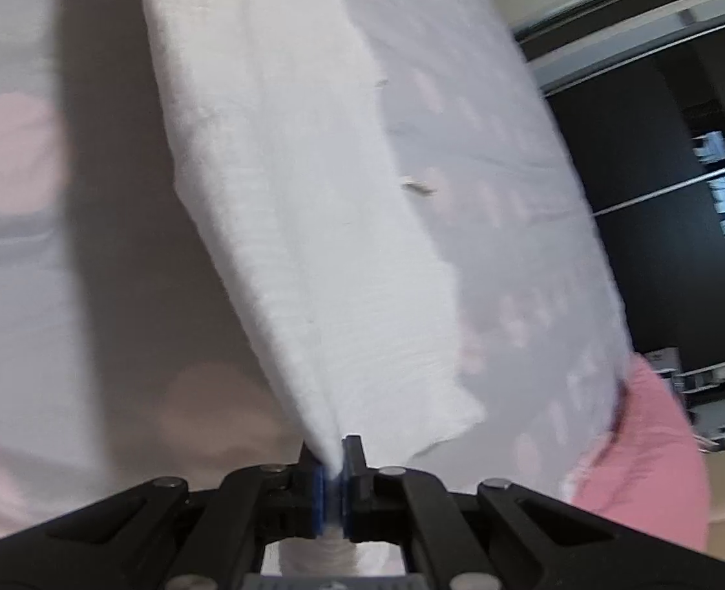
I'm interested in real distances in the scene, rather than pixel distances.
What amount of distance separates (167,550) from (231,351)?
0.163 m

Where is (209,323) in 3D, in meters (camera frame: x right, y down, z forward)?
(-0.072, 0.013, 0.220)

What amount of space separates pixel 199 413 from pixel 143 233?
3.41 inches

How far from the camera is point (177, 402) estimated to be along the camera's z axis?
0.196 metres

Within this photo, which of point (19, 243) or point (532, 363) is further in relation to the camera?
point (532, 363)

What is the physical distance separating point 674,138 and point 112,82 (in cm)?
256.5

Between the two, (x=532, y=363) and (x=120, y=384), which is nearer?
(x=120, y=384)

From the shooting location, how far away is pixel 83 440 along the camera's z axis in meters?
0.158

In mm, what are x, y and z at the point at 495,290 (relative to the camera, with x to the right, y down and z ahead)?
(142, -6, 505)

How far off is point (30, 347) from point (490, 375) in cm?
37.6

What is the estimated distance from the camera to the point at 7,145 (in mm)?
166

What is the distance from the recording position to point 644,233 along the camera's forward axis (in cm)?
217.0

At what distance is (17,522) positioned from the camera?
127mm

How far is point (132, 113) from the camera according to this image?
0.222 meters

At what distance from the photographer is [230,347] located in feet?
0.738

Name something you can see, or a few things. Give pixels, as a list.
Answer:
- garment (305, 169)

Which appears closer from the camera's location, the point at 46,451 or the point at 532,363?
the point at 46,451

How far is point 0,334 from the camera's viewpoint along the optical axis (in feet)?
0.481
